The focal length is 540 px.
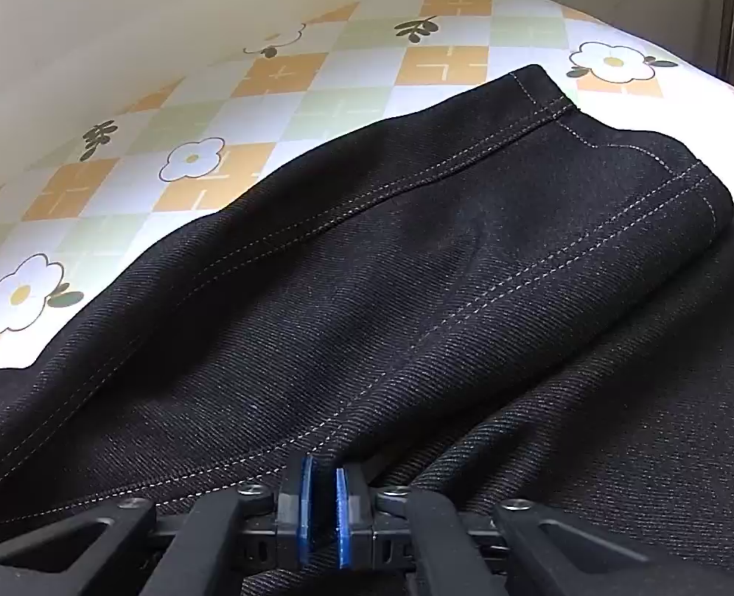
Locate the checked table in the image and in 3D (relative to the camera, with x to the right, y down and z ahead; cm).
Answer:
[193,96], at (-11.1, -13.4, 33.4)

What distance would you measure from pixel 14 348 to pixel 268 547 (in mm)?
193

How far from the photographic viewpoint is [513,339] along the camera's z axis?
0.458 feet

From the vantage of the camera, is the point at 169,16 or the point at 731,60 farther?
the point at 731,60

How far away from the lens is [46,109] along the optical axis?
1.026ft

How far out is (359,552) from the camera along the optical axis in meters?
0.09

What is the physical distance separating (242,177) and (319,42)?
15.0cm

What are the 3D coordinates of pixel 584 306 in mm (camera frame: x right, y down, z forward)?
(59, 2, 143)

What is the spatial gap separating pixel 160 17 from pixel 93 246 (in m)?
0.18

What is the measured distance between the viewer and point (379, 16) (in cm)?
36.8

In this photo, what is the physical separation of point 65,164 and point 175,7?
0.13m

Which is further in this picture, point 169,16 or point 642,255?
point 169,16

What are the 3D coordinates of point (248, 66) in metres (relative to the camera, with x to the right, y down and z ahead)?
(-0.077, -0.157, 0.346)

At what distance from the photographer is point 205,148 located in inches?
11.32

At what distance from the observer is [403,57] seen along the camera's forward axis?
1.046ft

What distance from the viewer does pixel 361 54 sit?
0.33m

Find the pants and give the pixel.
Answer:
(399, 287)

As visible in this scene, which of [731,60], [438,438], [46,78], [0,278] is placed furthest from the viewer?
[731,60]

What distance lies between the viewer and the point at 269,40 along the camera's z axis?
371 millimetres
